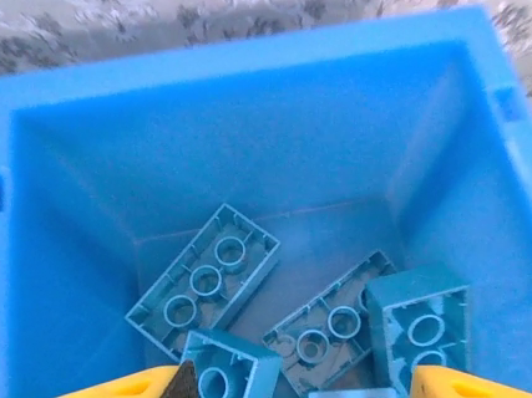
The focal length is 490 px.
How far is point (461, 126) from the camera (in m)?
0.157
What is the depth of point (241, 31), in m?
0.223
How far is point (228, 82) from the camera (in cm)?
14.1
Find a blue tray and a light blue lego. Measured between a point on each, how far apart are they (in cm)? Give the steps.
Blue tray: pixel (54, 189), depth ~ 14.8 cm
Light blue lego: pixel (228, 259), depth ~ 21.2 cm
Offset across the image ~ 5.2 cm
Depth offset = 21.2 - 14.8 = 6.4 cm
Straight-line distance = sqrt(offset across the image**2 + depth offset**2) = sqrt(5.2**2 + 6.4**2) = 8.2 cm
